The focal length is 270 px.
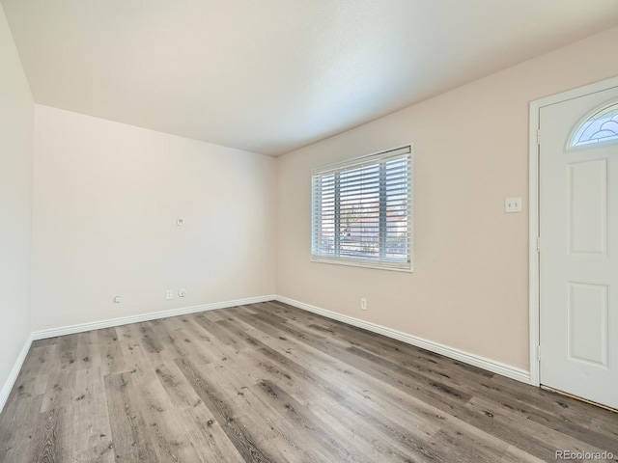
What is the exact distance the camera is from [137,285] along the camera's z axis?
3.67 metres

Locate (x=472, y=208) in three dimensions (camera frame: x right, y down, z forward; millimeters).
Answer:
(1512, -210, 2531)

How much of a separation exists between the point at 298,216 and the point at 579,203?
3.37 metres

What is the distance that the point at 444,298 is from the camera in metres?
2.71

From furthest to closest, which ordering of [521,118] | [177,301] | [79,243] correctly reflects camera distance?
[177,301]
[79,243]
[521,118]

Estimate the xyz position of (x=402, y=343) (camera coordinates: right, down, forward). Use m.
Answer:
(1.02, 1.23, 2.98)

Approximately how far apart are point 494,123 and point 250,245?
373 centimetres

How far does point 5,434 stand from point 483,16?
3870 mm

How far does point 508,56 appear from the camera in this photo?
2162mm

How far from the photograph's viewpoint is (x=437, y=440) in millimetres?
1572

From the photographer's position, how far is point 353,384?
2.18 m

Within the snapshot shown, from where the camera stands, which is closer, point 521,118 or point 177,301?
point 521,118

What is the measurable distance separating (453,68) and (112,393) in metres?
3.74

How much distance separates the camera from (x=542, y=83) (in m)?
2.15

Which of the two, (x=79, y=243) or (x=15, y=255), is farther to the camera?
(x=79, y=243)

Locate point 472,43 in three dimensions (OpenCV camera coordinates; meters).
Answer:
(1.20, -1.38, 2.01)

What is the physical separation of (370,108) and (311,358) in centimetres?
271

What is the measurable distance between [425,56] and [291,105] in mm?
1399

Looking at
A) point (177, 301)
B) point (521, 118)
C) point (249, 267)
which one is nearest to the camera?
point (521, 118)

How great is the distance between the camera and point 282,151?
4.75m

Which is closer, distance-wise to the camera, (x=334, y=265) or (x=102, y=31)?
(x=102, y=31)

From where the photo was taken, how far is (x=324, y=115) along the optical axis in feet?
10.6

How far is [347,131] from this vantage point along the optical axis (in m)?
3.74
